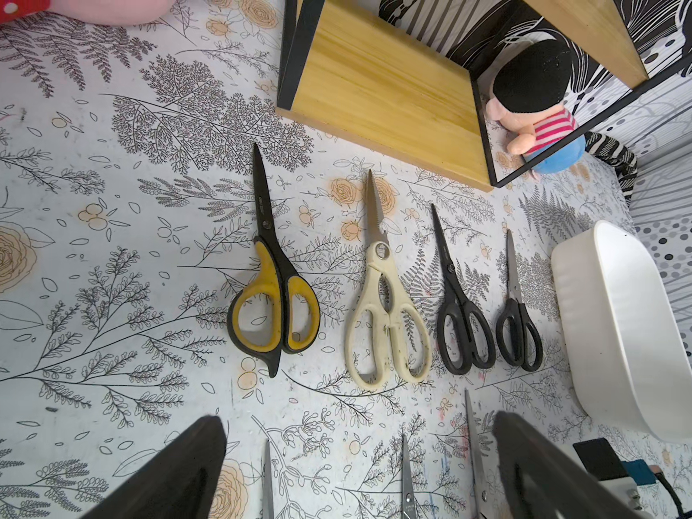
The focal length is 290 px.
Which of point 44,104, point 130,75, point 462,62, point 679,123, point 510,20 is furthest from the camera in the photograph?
point 679,123

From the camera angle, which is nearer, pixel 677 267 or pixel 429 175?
pixel 429 175

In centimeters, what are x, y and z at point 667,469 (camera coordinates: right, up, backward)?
(44.2, -27.1, -38.9)

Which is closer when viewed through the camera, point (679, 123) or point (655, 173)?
point (679, 123)

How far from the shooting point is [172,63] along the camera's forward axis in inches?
9.68

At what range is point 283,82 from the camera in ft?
0.789

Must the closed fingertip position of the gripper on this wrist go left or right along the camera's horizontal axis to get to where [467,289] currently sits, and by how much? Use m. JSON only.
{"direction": "right", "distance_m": 0.134}

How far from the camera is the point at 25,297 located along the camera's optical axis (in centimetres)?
16.6

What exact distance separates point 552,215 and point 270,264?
46.0 cm

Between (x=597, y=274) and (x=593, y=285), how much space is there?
0.044 ft

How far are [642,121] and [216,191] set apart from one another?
0.803m

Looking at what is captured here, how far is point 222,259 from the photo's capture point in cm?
21.8

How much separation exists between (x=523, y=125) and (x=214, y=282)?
474 millimetres

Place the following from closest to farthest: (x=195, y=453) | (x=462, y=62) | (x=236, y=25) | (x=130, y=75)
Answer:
(x=195, y=453) → (x=130, y=75) → (x=236, y=25) → (x=462, y=62)

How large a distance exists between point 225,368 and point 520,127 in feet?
1.633

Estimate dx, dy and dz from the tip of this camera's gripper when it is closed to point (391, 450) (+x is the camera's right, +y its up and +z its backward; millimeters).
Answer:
(34, -91, -136)

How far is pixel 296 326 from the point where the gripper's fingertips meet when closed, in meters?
0.138

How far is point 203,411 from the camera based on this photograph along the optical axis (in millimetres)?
186

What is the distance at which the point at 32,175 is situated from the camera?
0.602ft

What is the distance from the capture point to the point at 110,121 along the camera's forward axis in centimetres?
21.2

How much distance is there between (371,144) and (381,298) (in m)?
0.156

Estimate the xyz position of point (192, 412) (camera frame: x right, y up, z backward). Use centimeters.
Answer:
(-9.5, -8.9, -18.3)

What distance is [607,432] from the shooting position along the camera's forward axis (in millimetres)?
355

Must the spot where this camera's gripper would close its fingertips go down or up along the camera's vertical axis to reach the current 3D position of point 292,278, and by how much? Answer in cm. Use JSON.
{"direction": "up", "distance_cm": 3.7}

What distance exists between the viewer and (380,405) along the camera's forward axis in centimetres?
23.9

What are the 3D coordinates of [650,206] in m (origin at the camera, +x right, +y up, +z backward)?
(0.684, 0.112, -0.641)

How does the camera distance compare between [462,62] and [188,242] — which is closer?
[188,242]
